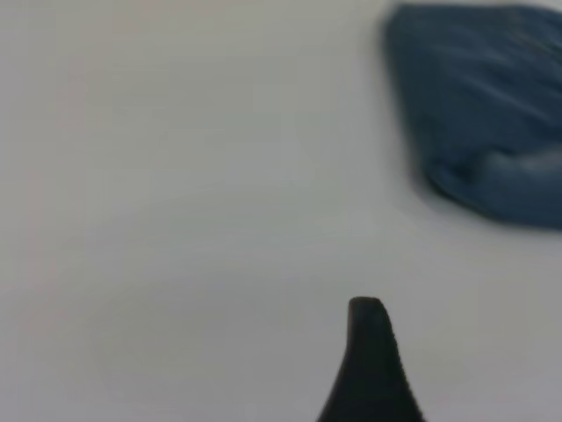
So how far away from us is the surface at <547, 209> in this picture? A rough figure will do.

49 cm

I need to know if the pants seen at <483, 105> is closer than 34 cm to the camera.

nope

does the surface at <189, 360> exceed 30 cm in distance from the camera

yep

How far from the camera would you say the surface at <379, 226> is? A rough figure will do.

48 cm

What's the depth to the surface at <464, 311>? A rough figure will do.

45 cm

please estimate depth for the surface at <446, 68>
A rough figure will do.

54 cm

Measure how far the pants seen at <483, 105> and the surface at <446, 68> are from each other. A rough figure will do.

5 cm

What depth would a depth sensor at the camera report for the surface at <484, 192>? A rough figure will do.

49 cm

